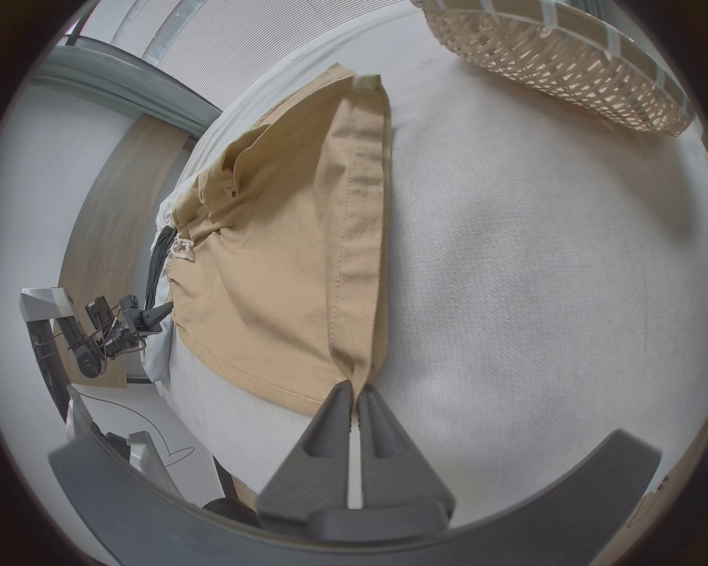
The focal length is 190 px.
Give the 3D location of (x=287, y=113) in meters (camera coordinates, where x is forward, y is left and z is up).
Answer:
(0.113, 0.052, 0.133)

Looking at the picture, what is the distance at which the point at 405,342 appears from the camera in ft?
0.32

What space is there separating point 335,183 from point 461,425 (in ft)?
0.49

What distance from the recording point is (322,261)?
0.424ft

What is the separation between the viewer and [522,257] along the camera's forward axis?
0.236 ft

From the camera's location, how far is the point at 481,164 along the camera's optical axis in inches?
3.35

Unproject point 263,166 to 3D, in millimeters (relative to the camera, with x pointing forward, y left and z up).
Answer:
(162, 90, 118)

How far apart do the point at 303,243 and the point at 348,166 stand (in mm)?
66

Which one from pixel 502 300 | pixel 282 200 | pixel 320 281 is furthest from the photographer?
pixel 282 200

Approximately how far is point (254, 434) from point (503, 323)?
222 millimetres

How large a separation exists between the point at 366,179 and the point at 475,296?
8.5 cm

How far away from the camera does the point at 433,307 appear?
0.302ft

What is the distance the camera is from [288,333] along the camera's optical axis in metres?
0.13

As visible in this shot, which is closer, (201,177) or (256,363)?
(256,363)

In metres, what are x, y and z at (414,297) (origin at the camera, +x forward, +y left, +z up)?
(0.098, -0.032, -0.007)

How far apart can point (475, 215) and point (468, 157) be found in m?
0.04

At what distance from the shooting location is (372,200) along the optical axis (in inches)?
3.87

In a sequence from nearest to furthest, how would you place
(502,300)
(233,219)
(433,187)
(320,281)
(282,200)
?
(502,300) → (433,187) → (320,281) → (282,200) → (233,219)

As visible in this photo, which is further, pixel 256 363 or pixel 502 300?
pixel 256 363

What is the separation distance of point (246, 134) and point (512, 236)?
21.4 centimetres

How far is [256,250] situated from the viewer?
17.7 cm

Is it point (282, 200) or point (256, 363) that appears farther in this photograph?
point (282, 200)

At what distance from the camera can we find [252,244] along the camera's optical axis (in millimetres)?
184
